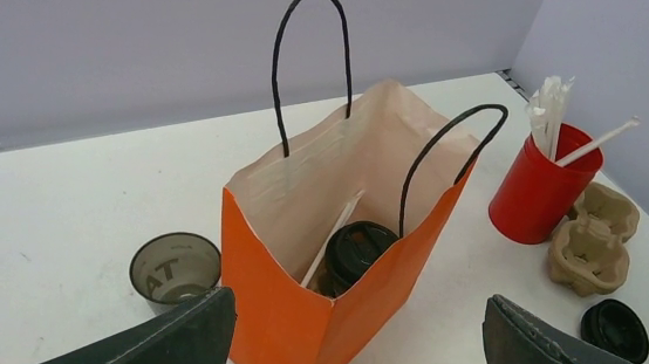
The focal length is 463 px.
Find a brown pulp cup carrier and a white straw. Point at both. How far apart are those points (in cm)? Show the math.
Brown pulp cup carrier: pixel (592, 238), depth ≈ 66.5 cm
White straw: pixel (343, 216), depth ≈ 51.4 cm
Gap across the image ≈ 35.1 cm
Depth gap = 66.5 − 51.4 = 15.1 cm
Straight-line distance = √(gap across the image² + depth gap²) = √(35.1² + 15.1²) = 38.2 cm
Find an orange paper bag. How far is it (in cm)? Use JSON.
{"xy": [318, 315], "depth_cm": 29.4}
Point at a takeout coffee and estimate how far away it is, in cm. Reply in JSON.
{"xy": [357, 248], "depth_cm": 48.6}
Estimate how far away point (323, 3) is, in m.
0.712
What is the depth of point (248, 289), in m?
0.348
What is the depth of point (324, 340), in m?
0.317
